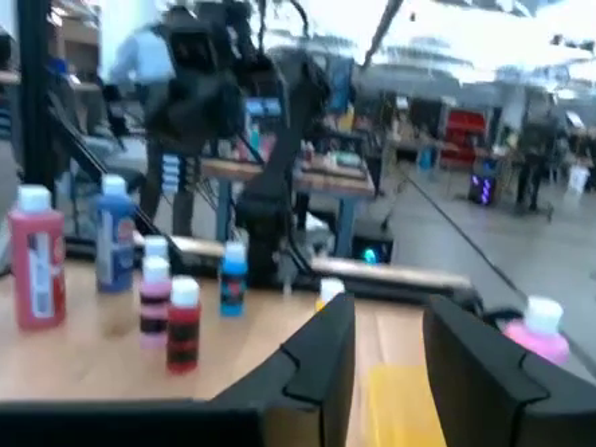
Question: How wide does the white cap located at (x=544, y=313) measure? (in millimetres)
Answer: roughly 27mm

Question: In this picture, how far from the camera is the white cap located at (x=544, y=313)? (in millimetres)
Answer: roughly 347mm

